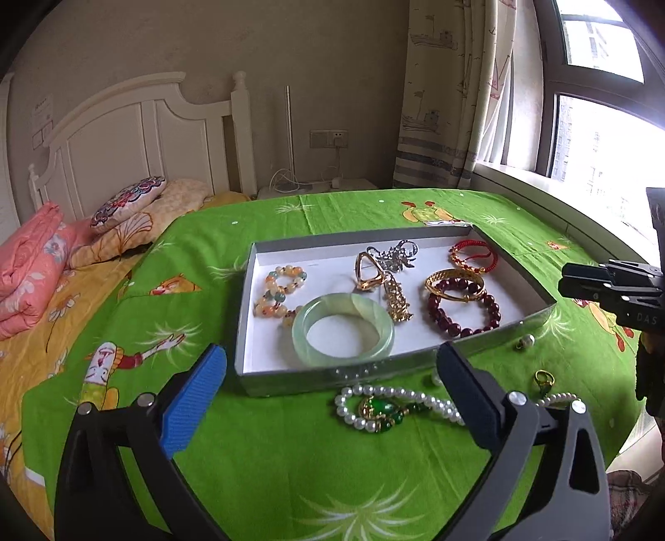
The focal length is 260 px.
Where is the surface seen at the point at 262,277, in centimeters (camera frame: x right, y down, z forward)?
(-7.2, 0.3, 25.8)

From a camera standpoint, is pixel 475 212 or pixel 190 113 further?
pixel 190 113

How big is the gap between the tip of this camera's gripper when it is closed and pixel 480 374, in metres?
0.076

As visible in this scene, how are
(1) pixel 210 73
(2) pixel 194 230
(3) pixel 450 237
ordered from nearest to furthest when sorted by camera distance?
(3) pixel 450 237 < (2) pixel 194 230 < (1) pixel 210 73

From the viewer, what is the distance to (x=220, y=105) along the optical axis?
2.776 ft

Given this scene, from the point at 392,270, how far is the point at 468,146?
2.066ft

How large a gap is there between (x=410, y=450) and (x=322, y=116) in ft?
3.943

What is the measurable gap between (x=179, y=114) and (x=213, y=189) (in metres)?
0.404

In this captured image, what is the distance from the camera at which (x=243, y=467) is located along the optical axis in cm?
11.8

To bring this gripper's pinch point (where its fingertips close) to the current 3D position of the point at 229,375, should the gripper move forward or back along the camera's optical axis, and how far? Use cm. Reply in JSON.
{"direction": "forward", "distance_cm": 4.5}

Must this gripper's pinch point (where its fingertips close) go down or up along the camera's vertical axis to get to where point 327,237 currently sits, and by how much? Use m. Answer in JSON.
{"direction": "up", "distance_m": 0.076}

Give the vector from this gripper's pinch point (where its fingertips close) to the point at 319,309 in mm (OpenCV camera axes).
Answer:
(-10, -5, 82)

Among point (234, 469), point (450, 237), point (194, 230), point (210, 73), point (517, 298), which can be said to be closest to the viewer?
point (234, 469)

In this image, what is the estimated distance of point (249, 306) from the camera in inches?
8.50

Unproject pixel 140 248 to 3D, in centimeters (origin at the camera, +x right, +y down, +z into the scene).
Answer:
(-64.4, -8.5, 68.5)

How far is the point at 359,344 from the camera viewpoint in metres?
0.198

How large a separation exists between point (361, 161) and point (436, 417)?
1.199m

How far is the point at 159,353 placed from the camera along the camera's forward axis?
186 mm

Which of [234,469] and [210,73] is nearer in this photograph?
[234,469]

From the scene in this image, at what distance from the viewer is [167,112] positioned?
79.5cm

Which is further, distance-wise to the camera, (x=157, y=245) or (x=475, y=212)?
(x=475, y=212)

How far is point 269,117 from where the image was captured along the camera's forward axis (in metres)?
0.959

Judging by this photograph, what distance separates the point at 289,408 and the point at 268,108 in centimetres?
115.5

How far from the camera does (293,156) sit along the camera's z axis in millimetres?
1015

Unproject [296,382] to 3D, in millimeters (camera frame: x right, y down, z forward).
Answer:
(-23, 70, 154)

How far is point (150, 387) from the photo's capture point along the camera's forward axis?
157 mm

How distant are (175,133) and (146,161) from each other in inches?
7.78
